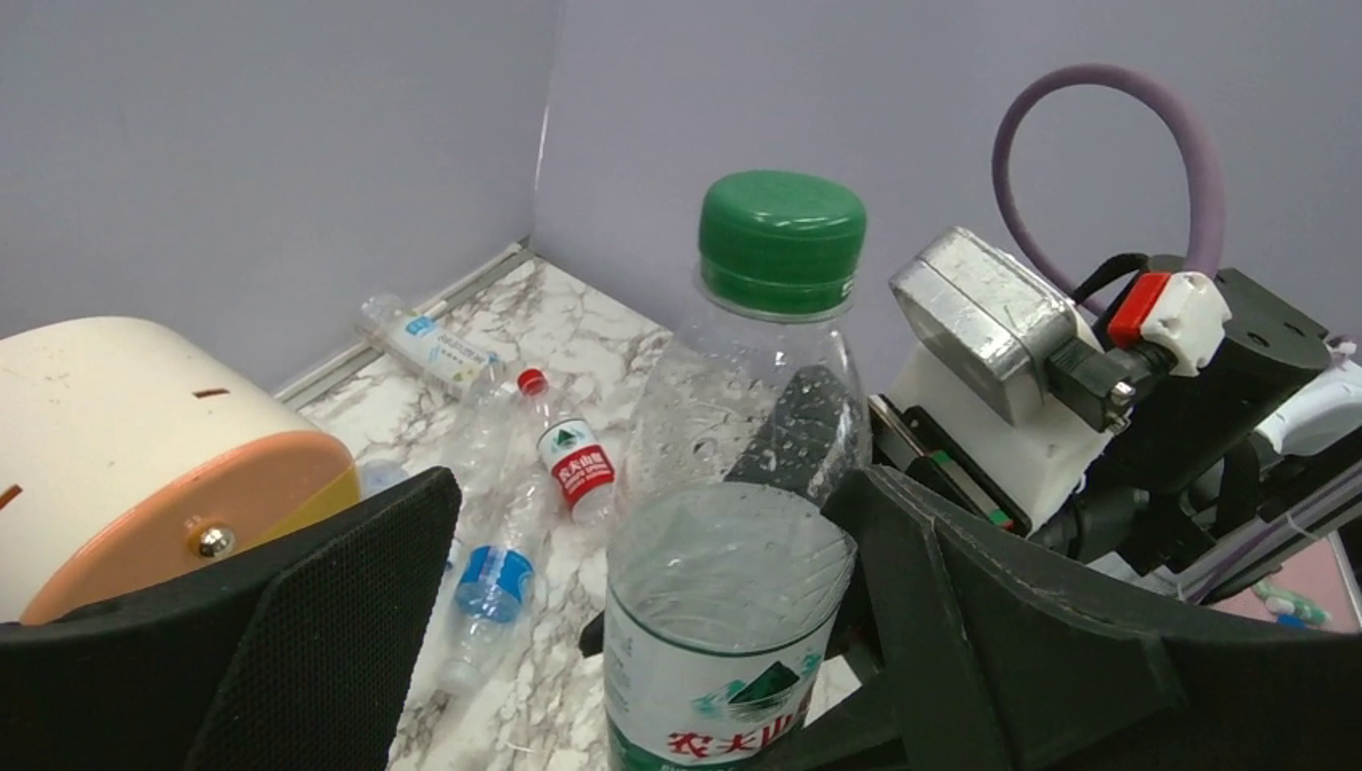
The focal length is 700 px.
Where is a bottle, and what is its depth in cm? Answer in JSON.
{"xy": [729, 562], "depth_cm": 15.9}
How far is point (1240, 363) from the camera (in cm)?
20.1
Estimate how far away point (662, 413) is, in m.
0.162
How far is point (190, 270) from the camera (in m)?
0.586
